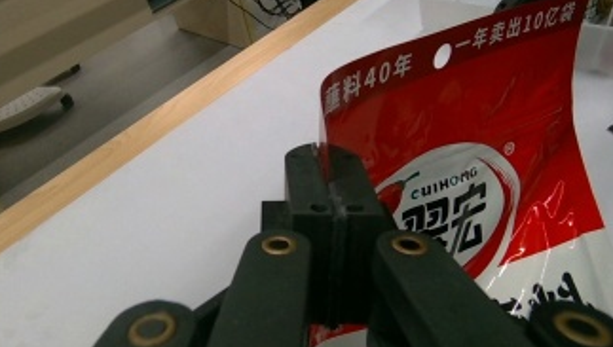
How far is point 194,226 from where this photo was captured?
1.098ft

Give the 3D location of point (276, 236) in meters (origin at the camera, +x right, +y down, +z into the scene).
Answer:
(-0.006, 0.011, 0.075)

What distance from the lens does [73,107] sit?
5.442ft

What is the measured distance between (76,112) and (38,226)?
4.854 ft

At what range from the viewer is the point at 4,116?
1496mm

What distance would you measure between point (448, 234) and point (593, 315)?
0.11m

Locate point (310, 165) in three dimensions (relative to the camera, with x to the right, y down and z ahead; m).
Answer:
(0.001, -0.002, 0.107)

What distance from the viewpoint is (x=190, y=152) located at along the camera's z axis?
15.83 inches

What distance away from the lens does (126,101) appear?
1.62m

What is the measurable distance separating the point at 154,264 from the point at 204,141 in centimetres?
14.3

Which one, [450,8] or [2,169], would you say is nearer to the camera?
[450,8]

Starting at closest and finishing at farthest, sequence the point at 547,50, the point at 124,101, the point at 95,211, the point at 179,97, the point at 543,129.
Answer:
1. the point at 547,50
2. the point at 543,129
3. the point at 95,211
4. the point at 179,97
5. the point at 124,101

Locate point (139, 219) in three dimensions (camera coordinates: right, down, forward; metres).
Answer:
(-0.146, 0.040, 0.350)

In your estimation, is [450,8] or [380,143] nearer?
[380,143]

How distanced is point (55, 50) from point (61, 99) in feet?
1.79

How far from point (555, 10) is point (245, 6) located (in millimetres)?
1640

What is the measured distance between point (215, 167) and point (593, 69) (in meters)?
0.35

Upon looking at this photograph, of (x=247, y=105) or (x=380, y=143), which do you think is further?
(x=247, y=105)

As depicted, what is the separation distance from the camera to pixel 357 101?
11.4 cm

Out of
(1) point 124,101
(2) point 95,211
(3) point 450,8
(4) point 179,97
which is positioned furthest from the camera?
(1) point 124,101

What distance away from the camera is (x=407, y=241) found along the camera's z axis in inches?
2.99

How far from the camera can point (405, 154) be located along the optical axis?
5.54 inches

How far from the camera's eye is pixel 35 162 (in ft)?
4.72
